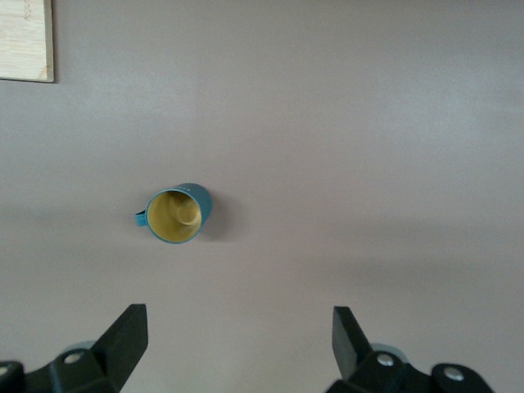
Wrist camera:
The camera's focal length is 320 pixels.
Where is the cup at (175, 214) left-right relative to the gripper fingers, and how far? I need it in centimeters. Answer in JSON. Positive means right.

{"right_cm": -13.6}

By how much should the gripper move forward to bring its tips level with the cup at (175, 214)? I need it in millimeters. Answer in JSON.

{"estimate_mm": 377}

